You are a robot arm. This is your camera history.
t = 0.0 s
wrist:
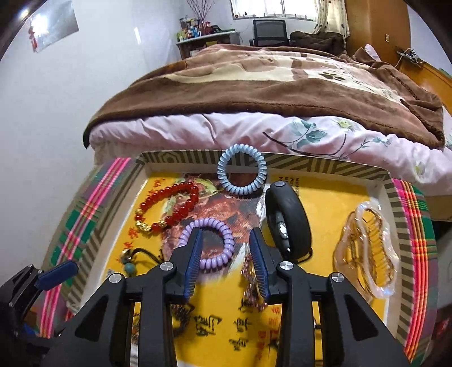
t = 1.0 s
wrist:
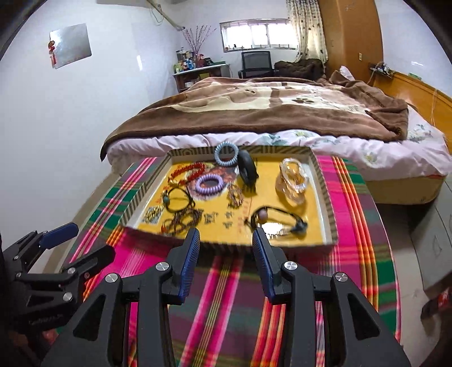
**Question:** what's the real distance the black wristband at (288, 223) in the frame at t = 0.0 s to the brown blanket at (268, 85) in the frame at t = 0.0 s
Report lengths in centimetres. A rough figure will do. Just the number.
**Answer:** 55

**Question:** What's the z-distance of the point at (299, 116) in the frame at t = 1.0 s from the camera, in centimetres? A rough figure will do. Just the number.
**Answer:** 68

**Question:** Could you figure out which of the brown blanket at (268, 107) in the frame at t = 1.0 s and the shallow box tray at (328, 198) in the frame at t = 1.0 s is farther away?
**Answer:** brown blanket

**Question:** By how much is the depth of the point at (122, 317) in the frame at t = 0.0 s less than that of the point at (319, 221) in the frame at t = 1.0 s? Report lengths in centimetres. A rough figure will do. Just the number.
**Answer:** 19

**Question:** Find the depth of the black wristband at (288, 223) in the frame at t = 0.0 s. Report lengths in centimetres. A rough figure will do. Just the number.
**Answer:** 11

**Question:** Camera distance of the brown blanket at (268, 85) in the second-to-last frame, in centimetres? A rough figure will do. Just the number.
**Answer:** 50

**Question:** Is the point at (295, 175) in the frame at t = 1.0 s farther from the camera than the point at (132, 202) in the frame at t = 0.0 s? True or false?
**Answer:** true

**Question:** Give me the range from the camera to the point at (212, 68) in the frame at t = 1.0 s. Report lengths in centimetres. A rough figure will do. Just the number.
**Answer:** 203

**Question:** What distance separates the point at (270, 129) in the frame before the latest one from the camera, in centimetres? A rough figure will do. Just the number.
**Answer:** 35

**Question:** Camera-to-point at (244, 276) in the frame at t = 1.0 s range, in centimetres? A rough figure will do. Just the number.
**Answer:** 20

